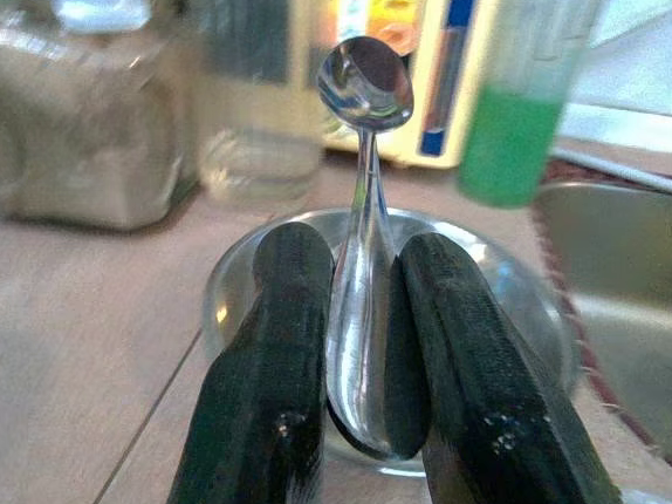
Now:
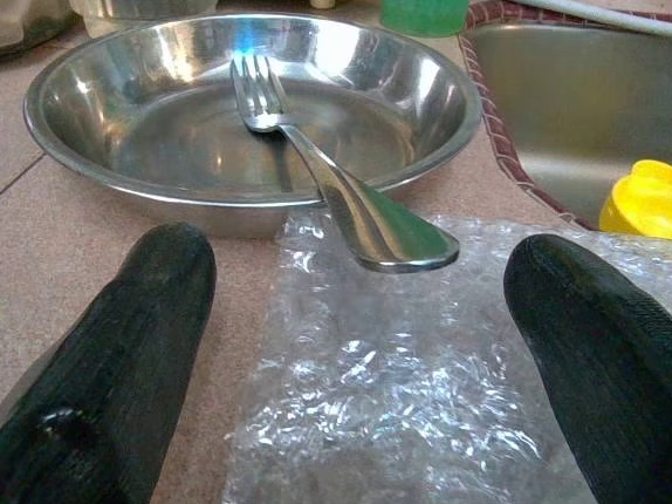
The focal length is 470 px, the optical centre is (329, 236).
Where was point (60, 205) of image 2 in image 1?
hidden
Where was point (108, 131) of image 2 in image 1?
hidden
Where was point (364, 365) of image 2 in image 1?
out of view
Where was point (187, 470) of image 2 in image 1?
out of view
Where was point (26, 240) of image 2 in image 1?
hidden
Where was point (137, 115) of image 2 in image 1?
hidden
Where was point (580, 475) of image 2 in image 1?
out of view
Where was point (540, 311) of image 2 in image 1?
on the gripper
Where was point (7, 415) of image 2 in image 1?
on the gripper
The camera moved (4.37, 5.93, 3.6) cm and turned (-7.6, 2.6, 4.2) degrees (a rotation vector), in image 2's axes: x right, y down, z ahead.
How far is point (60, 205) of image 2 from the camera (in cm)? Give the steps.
In image 1: hidden, so can't triangulate
Depth ~ 16.5 cm
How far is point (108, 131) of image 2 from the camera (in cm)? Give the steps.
In image 1: hidden, so can't triangulate
Depth ~ 18.9 cm
